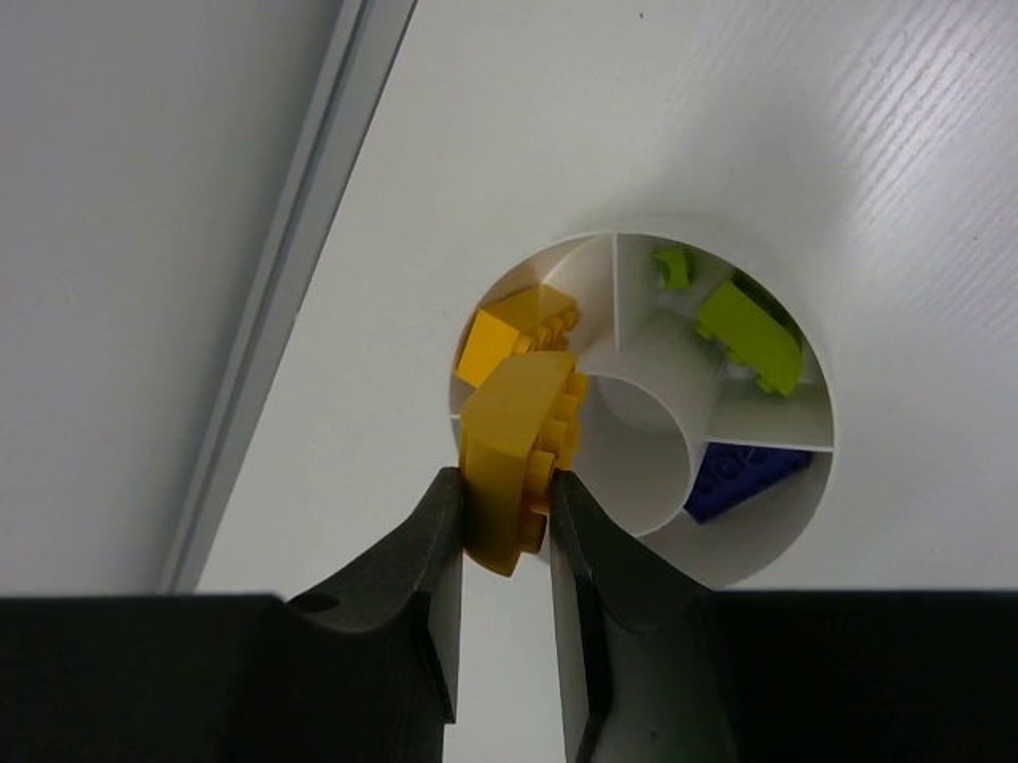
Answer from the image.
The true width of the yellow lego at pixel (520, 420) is 2.5 cm.
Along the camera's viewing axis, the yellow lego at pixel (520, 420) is 14.1 cm out.
